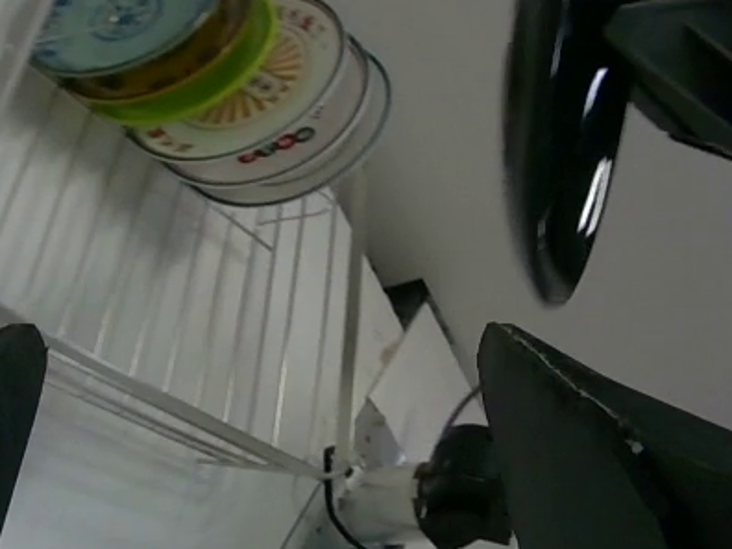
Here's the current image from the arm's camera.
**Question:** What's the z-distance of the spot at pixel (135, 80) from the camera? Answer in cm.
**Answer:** about 45.0cm

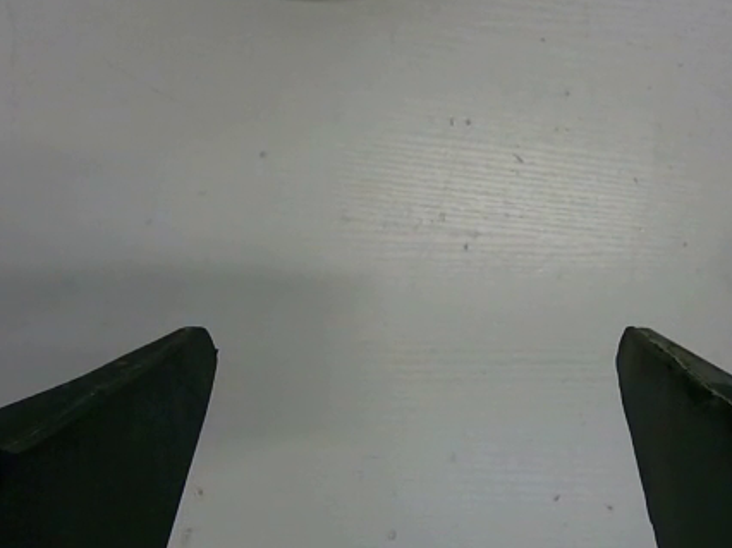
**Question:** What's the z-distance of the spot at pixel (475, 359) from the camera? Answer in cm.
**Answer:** about 31.3cm

